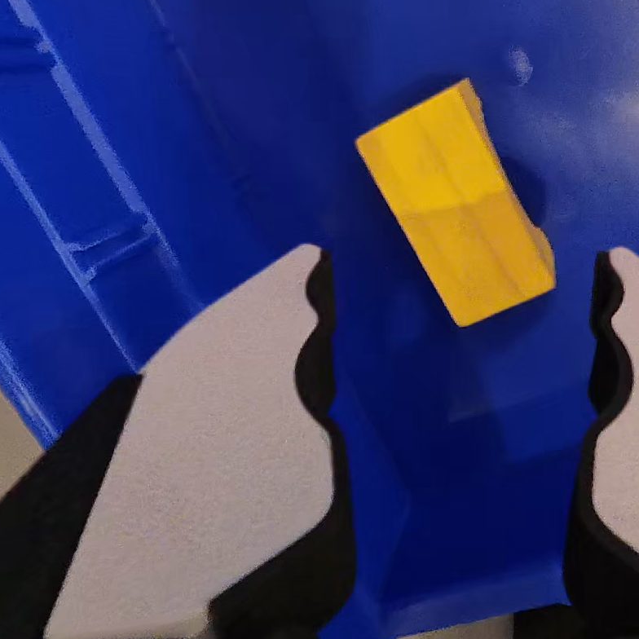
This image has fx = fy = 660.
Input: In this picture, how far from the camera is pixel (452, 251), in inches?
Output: Close to 6.9 inches.
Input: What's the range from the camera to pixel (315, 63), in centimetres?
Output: Roughly 19.9 centimetres from the viewpoint.
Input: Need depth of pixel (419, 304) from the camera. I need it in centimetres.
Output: Pixel (419, 304) sits about 21.9 centimetres away.
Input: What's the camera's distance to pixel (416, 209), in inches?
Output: 6.9 inches or so.
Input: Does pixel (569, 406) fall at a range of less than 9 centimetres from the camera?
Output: no
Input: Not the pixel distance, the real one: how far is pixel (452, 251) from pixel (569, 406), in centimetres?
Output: 8.2 centimetres or so.
